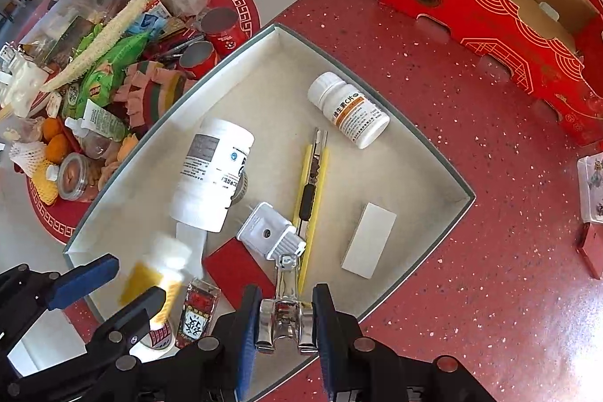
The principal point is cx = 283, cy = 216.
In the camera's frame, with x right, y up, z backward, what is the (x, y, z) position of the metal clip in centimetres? [0.0, -3.8, -11.4]
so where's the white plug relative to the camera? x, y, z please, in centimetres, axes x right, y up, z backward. [-1.2, -0.7, -18.3]
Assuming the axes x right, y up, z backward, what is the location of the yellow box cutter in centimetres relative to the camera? [1.9, 2.9, -19.4]
